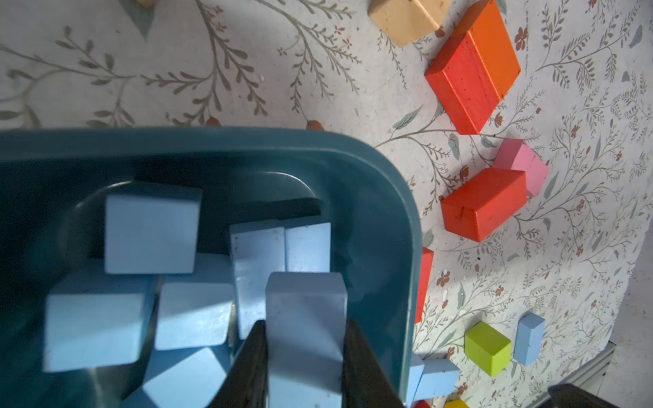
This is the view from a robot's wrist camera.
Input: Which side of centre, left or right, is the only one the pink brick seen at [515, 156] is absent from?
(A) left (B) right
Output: (A)
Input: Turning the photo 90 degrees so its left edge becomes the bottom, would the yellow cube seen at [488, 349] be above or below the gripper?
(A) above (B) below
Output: (A)
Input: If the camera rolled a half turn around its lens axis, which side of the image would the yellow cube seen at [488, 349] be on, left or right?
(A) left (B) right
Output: (A)
